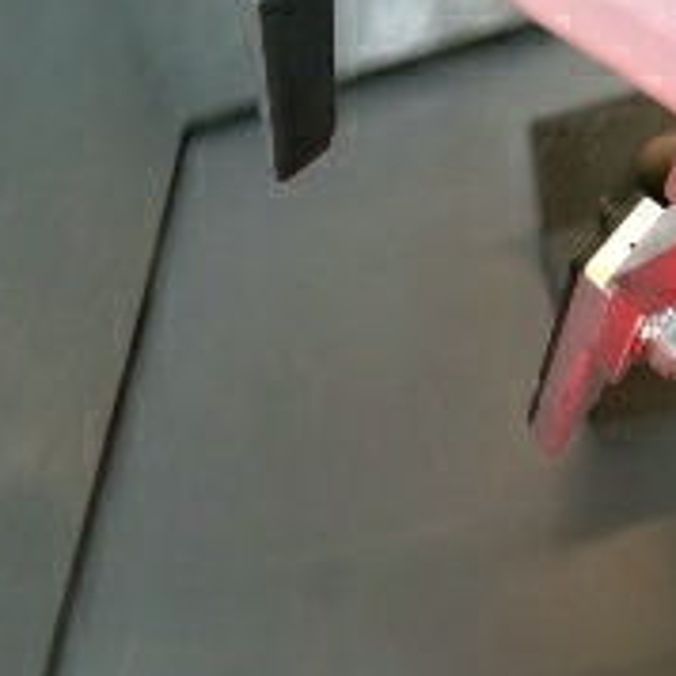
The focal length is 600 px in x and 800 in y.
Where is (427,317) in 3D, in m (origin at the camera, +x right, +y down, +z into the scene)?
(0.041, -0.007, 0.272)

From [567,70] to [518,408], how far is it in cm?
19.1

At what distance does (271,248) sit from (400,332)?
9.3 centimetres

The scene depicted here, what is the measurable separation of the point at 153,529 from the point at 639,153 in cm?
24.4

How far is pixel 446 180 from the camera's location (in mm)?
321

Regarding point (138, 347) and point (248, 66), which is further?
point (248, 66)

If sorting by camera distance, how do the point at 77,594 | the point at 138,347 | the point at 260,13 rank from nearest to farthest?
the point at 260,13
the point at 77,594
the point at 138,347

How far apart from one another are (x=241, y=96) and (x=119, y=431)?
0.195 metres

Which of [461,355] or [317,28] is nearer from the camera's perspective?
[317,28]

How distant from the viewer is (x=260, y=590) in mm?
221

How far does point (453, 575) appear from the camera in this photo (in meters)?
0.203

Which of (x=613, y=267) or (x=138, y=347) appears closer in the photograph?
(x=613, y=267)

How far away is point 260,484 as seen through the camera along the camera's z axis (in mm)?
247

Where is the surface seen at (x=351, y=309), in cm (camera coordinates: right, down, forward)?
(0.7, -1.0, 28.8)

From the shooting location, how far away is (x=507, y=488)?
0.707 ft

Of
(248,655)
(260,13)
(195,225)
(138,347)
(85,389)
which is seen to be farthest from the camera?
(195,225)

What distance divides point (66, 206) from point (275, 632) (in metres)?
0.207

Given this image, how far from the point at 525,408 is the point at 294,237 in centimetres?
15.2

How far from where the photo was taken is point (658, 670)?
169 mm

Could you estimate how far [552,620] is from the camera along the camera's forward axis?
0.609 ft

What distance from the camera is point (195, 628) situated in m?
0.220

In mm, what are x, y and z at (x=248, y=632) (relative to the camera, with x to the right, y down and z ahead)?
(-32, 80, 213)

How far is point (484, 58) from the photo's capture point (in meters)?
0.377
